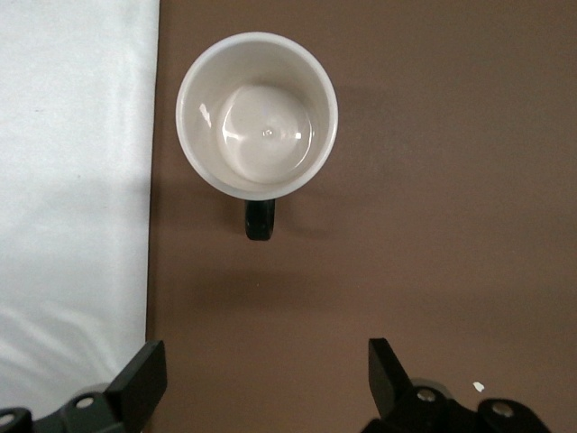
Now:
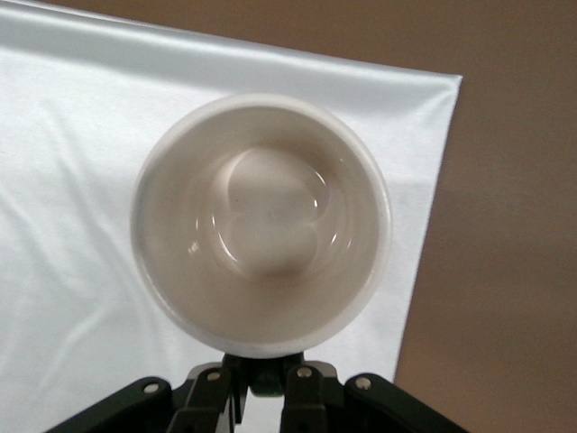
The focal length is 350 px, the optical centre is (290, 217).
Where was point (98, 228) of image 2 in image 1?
out of view
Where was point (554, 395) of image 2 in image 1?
[321, 248]
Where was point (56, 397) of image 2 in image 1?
out of view
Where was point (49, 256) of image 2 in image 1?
out of view
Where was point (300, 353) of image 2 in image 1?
on the gripper
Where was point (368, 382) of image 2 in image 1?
on the gripper
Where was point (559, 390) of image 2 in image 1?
[324, 242]
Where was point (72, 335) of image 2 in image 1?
out of view
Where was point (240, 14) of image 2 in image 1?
out of view
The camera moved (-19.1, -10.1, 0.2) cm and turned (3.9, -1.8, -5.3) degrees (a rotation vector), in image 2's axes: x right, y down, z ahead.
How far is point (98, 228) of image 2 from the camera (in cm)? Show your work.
Same point in image 1: out of view, so can't triangulate
Estimated depth ≈ 30.6 cm
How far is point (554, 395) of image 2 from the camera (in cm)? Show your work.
Same point in image 1: (321, 248)
Lens distortion: small
Without the rotation = (321, 248) rotated by (-3.9, 1.8, 5.3) degrees = (328, 276)
Parallax in x = 328 - 554 = -226 px
Pixels from centre = 328 - 290 = 38 px
Depth = (focal length · move right - pixels from centre · move ahead) / parallax = (350 · (-19.1) - 38 · 0.2) / (-226) = (-6685 - 7.6) / (-226) = -6692.6 / (-226) = 29.6 cm
